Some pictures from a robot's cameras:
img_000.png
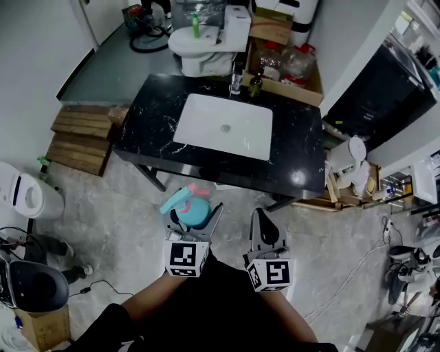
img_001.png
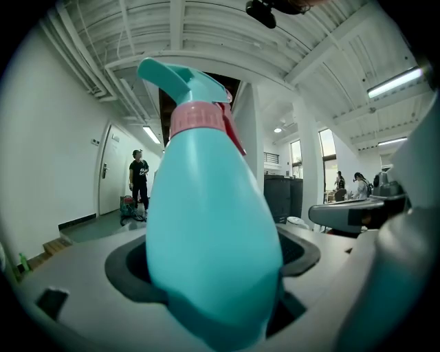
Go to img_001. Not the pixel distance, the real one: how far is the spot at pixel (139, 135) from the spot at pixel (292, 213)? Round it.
Approximately 443 cm
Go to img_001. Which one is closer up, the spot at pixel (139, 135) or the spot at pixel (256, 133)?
The spot at pixel (256, 133)
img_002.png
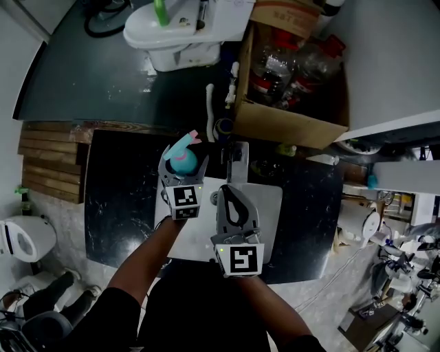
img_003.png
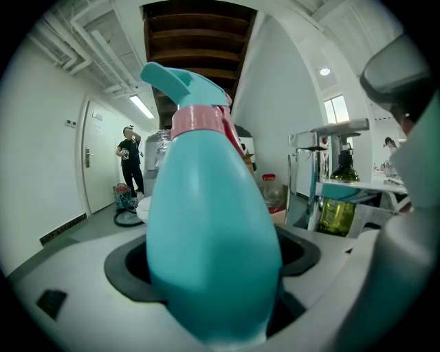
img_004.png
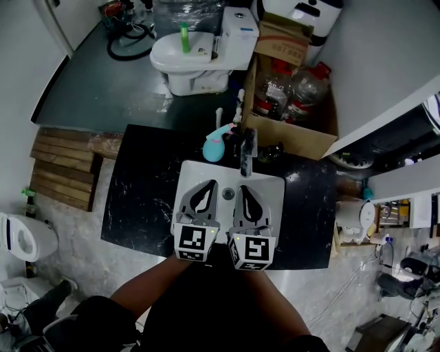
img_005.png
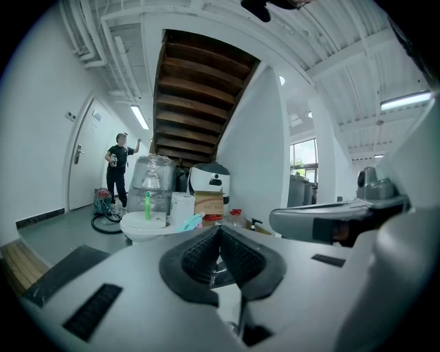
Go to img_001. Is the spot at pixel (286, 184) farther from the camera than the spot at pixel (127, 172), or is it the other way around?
The spot at pixel (127, 172)
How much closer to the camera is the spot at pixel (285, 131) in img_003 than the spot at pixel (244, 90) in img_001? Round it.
65 cm
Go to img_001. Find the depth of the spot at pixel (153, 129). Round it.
Approximately 296 cm
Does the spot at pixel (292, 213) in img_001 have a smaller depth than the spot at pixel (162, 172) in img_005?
No
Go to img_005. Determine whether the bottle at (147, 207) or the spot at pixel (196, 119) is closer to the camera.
The bottle at (147, 207)
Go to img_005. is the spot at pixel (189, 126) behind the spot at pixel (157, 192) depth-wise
Yes
